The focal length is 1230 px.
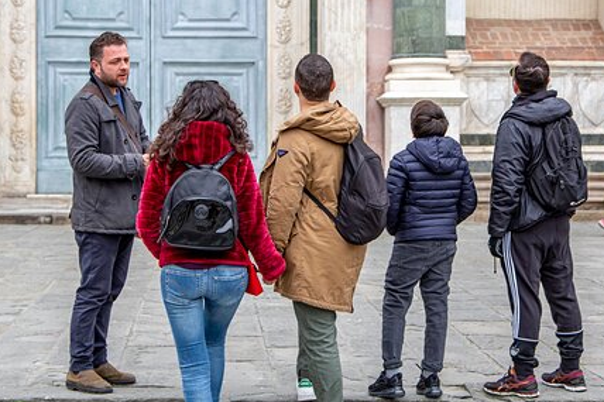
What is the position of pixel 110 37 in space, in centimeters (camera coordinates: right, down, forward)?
(-91, -78, 585)

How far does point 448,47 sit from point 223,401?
940cm

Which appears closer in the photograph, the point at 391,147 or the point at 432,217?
the point at 432,217

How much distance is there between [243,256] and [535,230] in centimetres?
166

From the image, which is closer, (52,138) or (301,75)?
(301,75)

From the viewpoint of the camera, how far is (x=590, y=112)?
14.8m

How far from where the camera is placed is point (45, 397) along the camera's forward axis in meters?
5.68

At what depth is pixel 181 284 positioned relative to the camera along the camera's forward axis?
473 centimetres

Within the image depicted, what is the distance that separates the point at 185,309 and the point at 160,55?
10.4 metres

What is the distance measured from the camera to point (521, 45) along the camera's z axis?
1494cm

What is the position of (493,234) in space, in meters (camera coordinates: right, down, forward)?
(0.90, 0.16, 5.82)

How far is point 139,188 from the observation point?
5.80 meters

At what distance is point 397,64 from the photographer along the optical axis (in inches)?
554

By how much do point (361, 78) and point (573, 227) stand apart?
2.93 meters

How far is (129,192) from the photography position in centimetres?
575

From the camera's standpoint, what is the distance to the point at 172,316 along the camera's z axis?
15.7 feet

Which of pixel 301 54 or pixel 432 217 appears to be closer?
pixel 432 217

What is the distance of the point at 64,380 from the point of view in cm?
601

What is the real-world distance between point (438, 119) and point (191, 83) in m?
1.56

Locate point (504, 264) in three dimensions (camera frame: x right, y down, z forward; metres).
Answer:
(0.97, 0.31, 5.93)

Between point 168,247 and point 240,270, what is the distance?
0.97ft
